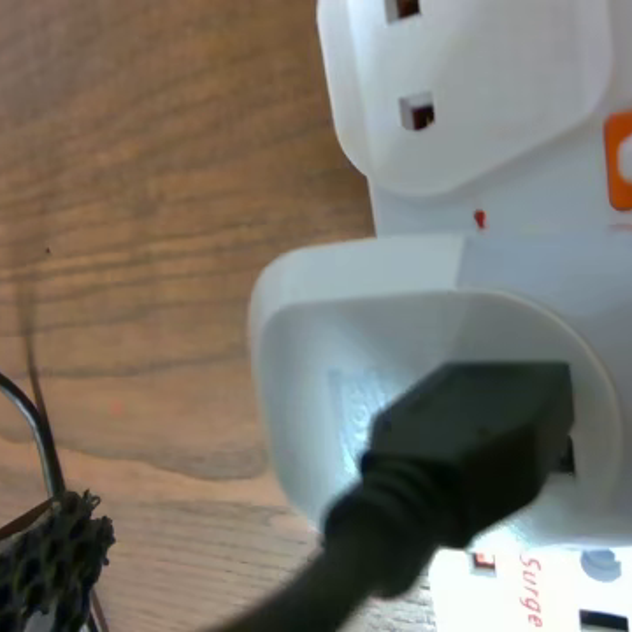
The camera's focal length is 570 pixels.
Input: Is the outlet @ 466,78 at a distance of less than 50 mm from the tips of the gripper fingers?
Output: no
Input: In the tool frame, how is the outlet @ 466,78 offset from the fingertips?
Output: 18 mm to the right, then 67 mm up, then 31 mm forward
